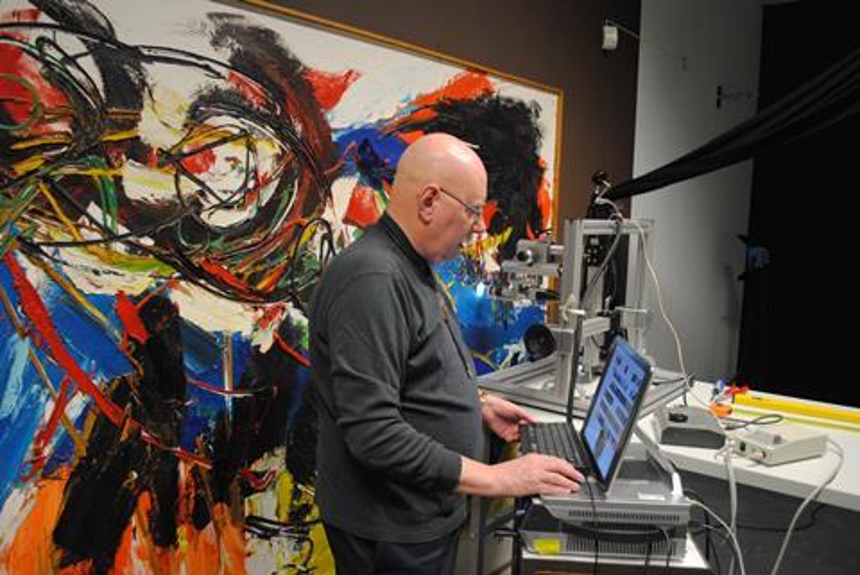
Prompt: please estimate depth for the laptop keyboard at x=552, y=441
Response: 1.709 m

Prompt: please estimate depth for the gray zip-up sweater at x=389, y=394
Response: 1.377 m

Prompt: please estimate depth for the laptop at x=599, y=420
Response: 1.646 m

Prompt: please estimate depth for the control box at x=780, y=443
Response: 1.698 m

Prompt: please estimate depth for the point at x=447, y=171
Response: 1.489 m

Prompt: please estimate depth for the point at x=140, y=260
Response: 1.659 m

